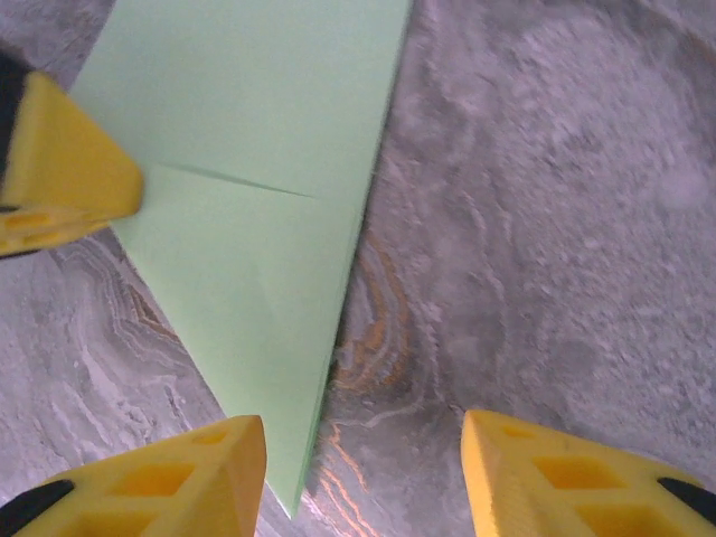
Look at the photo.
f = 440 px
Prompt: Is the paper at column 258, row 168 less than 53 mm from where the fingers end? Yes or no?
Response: No.

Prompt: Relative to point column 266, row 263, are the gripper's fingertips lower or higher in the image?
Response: Lower.

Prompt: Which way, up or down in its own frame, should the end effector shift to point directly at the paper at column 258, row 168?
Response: Up.

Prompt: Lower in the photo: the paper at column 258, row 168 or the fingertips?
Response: The fingertips.

